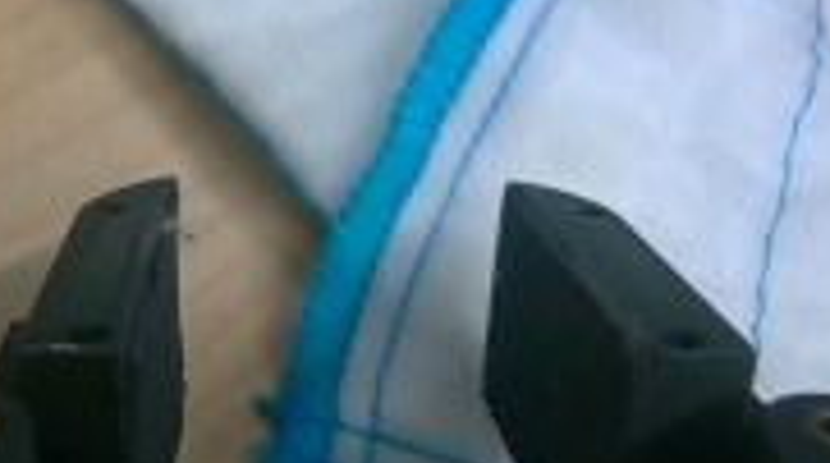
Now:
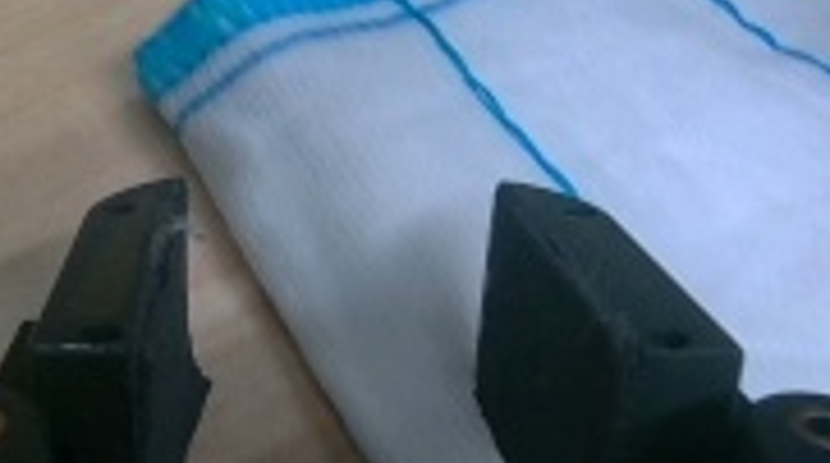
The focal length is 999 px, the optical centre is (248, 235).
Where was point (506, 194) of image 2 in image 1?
on the gripper
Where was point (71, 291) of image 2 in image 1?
on the gripper
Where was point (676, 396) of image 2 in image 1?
on the gripper
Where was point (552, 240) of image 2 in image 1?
on the gripper
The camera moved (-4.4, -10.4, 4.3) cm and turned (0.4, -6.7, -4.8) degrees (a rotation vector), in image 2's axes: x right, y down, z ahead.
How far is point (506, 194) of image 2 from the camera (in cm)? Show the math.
In image 1: it moves with the camera, so can't triangulate
Depth: about 9.3 cm
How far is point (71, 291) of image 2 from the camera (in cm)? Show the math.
In image 1: it moves with the camera, so can't triangulate
Depth: about 7.9 cm
